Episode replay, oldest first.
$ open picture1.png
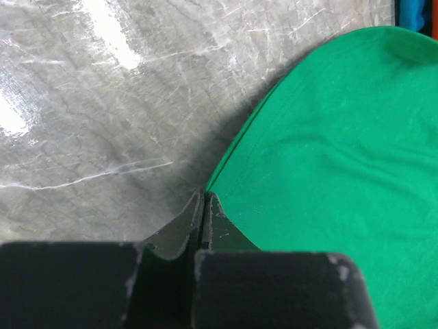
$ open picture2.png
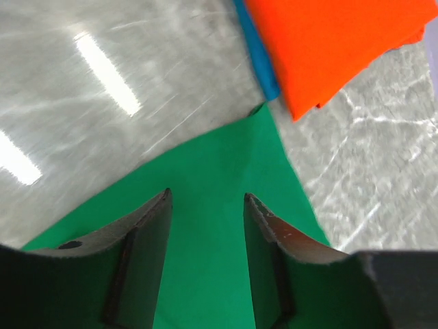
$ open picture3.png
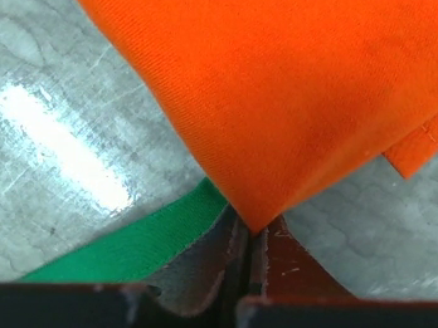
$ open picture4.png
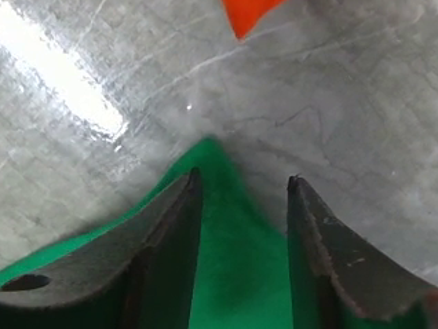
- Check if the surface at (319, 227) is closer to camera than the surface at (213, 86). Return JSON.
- {"value": true}
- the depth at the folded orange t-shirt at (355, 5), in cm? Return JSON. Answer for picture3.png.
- {"value_cm": 13.2}
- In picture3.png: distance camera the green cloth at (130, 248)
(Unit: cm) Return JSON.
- {"value_cm": 15.6}
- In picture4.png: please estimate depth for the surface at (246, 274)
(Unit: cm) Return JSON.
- {"value_cm": 16.9}
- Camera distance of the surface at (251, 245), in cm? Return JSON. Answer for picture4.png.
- {"value_cm": 16.6}
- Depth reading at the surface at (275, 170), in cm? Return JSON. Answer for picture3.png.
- {"value_cm": 14.0}
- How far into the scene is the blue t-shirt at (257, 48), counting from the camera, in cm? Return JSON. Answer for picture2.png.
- {"value_cm": 25.0}
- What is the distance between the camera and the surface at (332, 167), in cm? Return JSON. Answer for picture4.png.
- {"value_cm": 15.8}
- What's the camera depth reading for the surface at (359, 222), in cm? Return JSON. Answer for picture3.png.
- {"value_cm": 15.4}
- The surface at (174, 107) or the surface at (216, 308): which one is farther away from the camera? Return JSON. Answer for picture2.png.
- {"value": "surface at (216, 308)"}
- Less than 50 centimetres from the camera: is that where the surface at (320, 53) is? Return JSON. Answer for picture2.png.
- {"value": true}
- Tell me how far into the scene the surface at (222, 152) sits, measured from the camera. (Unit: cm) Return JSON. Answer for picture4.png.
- {"value_cm": 15.8}
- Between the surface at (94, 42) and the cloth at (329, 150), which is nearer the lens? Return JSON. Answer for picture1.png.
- {"value": "surface at (94, 42)"}
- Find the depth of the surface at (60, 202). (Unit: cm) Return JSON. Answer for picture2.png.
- {"value_cm": 22.5}
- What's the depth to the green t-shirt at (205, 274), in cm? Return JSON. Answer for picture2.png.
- {"value_cm": 29.3}
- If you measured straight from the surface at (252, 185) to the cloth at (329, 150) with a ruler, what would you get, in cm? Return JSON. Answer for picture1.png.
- {"value_cm": 8.2}
